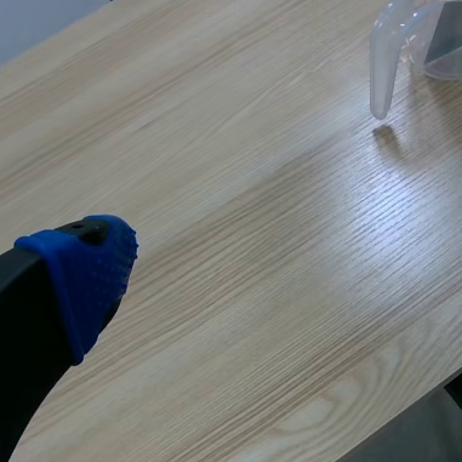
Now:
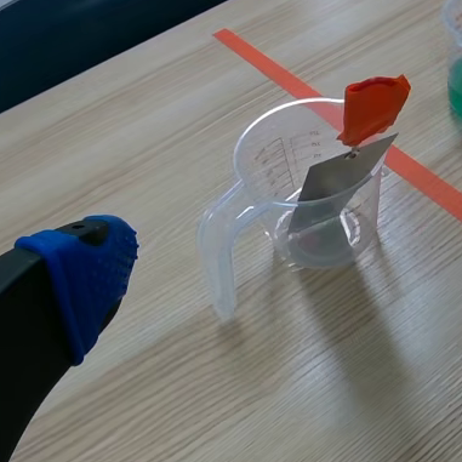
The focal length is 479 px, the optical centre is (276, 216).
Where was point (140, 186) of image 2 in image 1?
[277, 36]
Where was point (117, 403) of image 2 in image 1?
[297, 185]
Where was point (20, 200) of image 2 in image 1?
[169, 56]
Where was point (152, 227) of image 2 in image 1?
[296, 65]
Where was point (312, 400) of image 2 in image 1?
[461, 170]
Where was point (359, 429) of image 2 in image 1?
out of view
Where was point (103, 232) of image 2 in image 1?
on the gripper
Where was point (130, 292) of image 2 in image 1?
[289, 112]
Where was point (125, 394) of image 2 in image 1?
[302, 179]
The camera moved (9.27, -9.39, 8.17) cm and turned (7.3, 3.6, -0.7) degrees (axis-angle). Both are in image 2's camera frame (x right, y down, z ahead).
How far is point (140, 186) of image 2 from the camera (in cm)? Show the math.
Same point in image 1: (277, 36)
Lens distortion: small
With the camera's turn undone = (277, 36) rotated by (-7.3, -3.6, 0.7) degrees = (249, 102)
Parallax in x = 249 − 140 = 109 px
Pixels from centre = 249 − 276 = -27 px
Depth = (focal length × move right − pixels from centre × move ahead) ÷ parallax = (479 × 9.27 − (-27) × 8.17) ÷ 109 = (4440.33 − (-220.59)) ÷ 109 = 4660.92 ÷ 109 = 42.8 cm
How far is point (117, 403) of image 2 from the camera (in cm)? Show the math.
Same point in image 1: (297, 185)
Lens distortion: small
With the camera's turn undone = (297, 185) rotated by (-7.3, -3.6, 0.7) degrees = (267, 246)
Parallax in y = 246 − 403 = -157 px
Pixels from centre = 246 − 216 = 30 px
Depth = (focal length × move down − pixels from centre × move ahead) ÷ parallax = (479 × (-9.39) − 30 × 8.17) ÷ (-157) = (-4497.81 − 245.1) ÷ (-157) = -4742.91 ÷ (-157) = 30.2 cm
